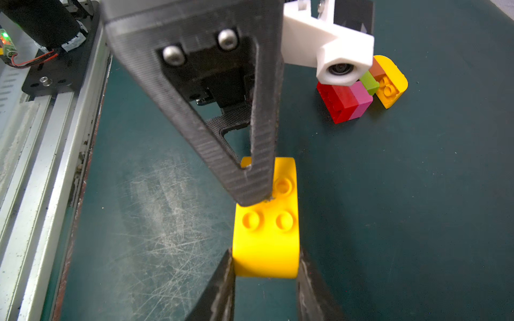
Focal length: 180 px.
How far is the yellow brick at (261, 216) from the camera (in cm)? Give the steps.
Real size ≈ 3.1 cm
Edges: (235, 216), (298, 218)
Size in the image = √((298 - 235)² + (218 - 216)²) = 63 px
Depth = focal length × real size / size in the image = 180 × 3.1 / 63 = 8.9 cm
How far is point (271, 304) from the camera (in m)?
0.170
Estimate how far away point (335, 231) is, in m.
0.196
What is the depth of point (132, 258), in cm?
18.3
